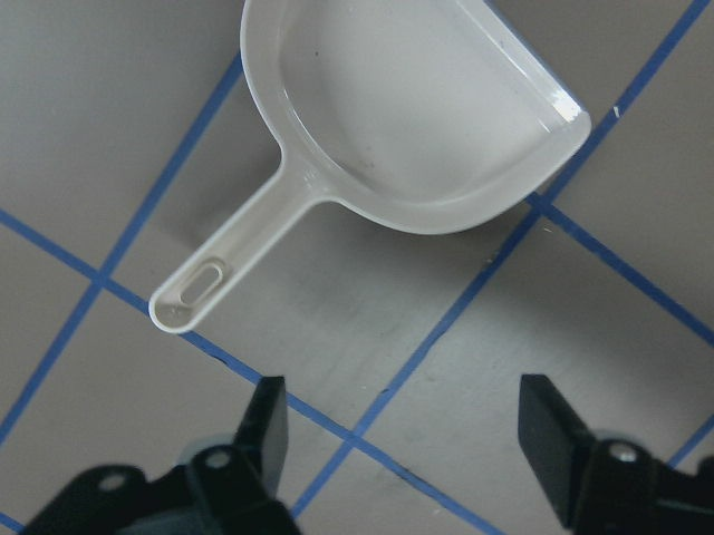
How far is the handle in front of your fingers, counting only the direction they point? In cm, please. Round it. Tell me briefly.
Answer:
Approx. 20 cm.
Can you confirm the jaws are lined up with the handle to within 5 cm?
Answer:
nope
